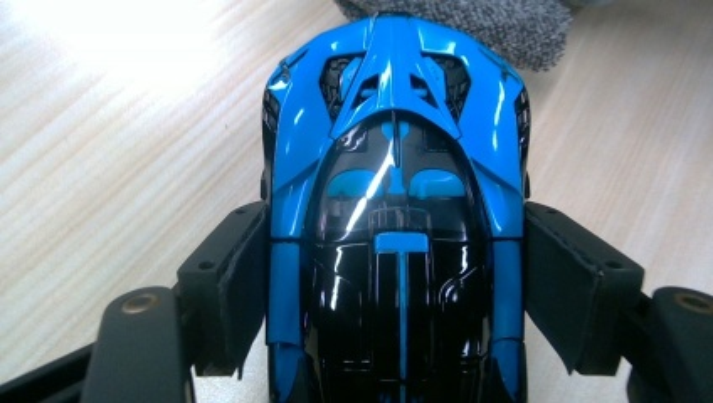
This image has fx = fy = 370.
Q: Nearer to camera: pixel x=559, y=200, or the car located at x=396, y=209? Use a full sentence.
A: Of pixel x=559, y=200 and the car located at x=396, y=209, the shallower in depth is the car located at x=396, y=209.
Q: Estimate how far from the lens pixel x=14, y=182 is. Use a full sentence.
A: The distance from the camera to pixel x=14, y=182 is 5.7 inches.
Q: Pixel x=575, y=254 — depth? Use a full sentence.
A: The camera sees pixel x=575, y=254 at a depth of 2.7 inches.
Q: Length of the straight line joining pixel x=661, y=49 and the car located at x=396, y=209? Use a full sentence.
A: The straight-line distance between pixel x=661, y=49 and the car located at x=396, y=209 is 7.4 inches.
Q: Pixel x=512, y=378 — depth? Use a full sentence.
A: The scene depth at pixel x=512, y=378 is 3.1 inches.
